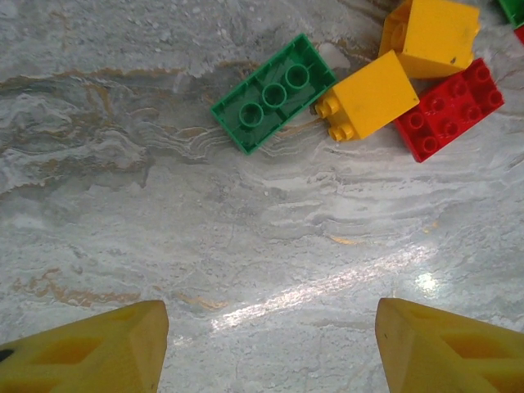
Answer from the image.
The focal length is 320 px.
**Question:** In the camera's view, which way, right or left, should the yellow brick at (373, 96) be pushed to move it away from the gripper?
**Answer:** right

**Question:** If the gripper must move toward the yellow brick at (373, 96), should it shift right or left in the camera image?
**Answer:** right

